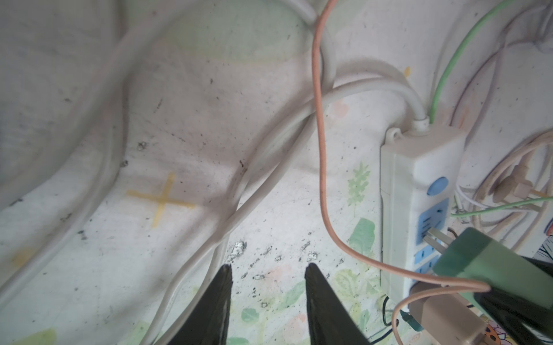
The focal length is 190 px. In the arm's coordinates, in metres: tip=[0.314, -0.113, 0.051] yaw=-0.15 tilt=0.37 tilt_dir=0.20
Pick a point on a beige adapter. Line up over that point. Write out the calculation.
Beige adapter: at (442, 310)
Spot straight below the gripper: (246, 225)
Offset right in the picture ≈ 0.161 m
Offset up in the picture ≈ -0.088 m
Picture right, in the arm's axes = (cos(yaw), sin(yaw)) = (cos(-0.15), sin(-0.15)) = (0.989, -0.149)
Picture up, in the arm's axes = (-sin(yaw), cos(yaw)) = (0.149, 0.989)
Move = offset right · picture right + offset up · picture up = 0.161 · (0.989, -0.149) + (-0.088) · (0.149, 0.989) = (0.146, -0.111) m
New position = tip + move = (0.314, -0.113) + (0.146, -0.111) = (0.460, -0.224) m
Distance to move = √(0.146² + (-0.111)²) = 0.183 m
Lined up before moving (within 0.02 m)? 0.183 ≥ 0.02, so no
